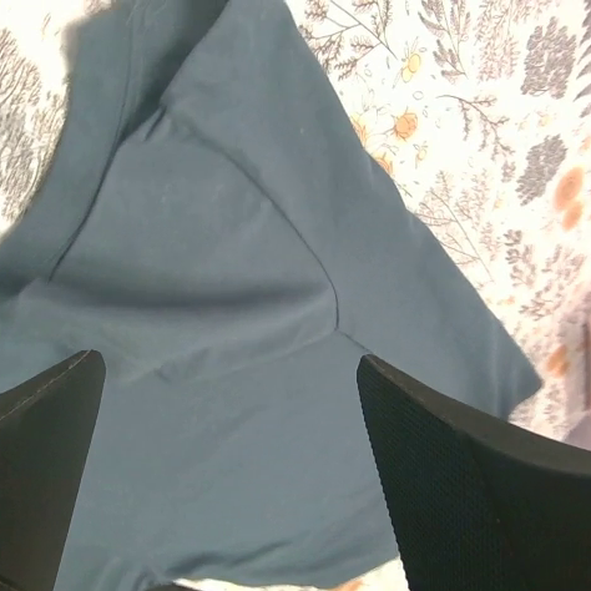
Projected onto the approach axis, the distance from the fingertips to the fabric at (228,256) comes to 13.8 cm.
